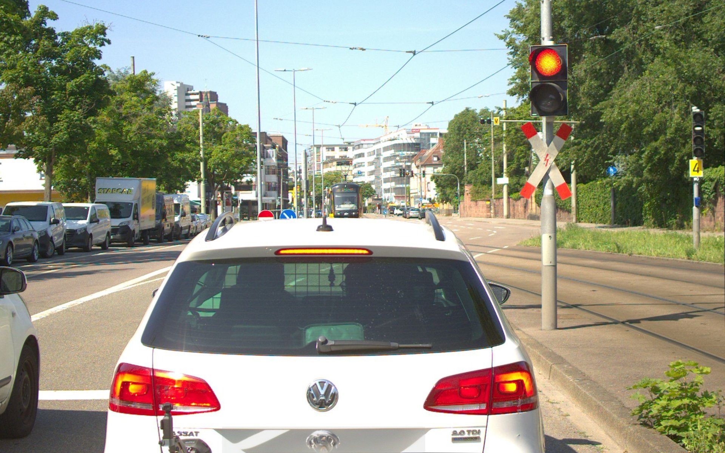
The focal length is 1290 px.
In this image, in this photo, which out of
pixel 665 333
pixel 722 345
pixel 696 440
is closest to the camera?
pixel 696 440

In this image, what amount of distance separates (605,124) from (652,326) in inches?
1887

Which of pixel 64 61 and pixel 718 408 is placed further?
pixel 64 61

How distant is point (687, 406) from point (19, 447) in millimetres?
4154

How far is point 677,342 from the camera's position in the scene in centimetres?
1257

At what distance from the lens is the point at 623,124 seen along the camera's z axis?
55597 millimetres

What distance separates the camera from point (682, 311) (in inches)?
637

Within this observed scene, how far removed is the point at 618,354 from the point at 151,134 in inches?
2190

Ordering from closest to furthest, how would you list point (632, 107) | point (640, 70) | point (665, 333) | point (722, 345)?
point (722, 345)
point (665, 333)
point (632, 107)
point (640, 70)

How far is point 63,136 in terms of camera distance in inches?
2164

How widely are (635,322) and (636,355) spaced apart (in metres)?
3.41

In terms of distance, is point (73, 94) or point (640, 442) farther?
point (73, 94)

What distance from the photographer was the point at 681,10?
5242 centimetres

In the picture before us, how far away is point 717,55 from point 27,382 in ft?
149

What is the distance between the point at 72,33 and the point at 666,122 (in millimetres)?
25598

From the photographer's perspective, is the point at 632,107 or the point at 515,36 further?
the point at 515,36

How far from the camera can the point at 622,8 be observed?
6081 centimetres

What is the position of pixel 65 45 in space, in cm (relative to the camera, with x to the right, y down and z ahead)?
(-1271, -757, 5574)

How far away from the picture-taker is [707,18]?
195 ft

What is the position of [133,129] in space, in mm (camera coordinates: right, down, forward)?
(-11547, -4674, 66056)

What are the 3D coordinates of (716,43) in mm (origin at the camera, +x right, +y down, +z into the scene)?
(14675, -7314, 53318)

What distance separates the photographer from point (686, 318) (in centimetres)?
1518

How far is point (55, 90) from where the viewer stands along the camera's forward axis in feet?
183
